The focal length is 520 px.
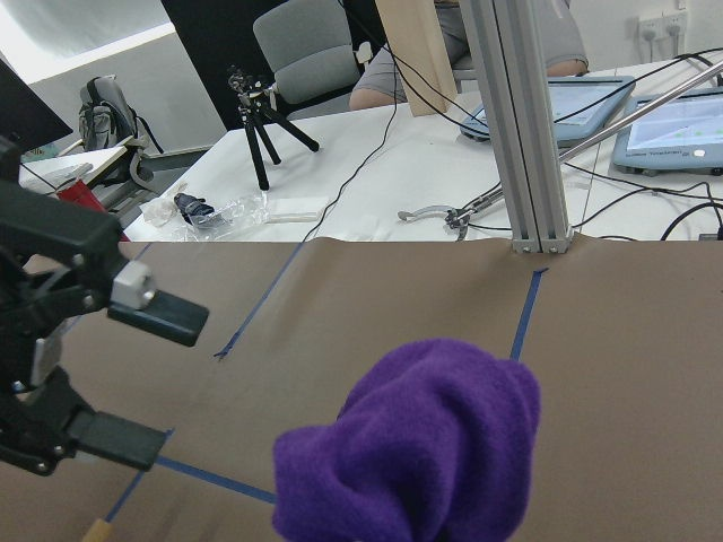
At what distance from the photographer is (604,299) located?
1.875 ft

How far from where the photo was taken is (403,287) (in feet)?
2.32

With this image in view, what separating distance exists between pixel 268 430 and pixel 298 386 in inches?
2.51

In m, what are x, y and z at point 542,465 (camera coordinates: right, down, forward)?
(0.159, 0.174, 0.463)

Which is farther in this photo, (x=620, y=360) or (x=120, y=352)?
(x=120, y=352)

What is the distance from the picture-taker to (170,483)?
0.60 m

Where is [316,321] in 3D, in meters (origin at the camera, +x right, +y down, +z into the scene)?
(-0.063, 0.072, 0.720)

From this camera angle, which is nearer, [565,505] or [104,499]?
[565,505]

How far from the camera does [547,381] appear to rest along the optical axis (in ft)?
1.72

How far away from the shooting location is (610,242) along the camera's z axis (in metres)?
0.63

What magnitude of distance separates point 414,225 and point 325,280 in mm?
274

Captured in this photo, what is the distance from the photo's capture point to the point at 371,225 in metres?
1.04

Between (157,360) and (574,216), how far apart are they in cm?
69.2

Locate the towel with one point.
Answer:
(418,451)

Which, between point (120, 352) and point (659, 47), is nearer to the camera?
point (120, 352)

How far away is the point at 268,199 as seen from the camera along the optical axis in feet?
4.19

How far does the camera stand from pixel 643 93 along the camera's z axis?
102.9cm

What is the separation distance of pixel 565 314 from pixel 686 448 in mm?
182
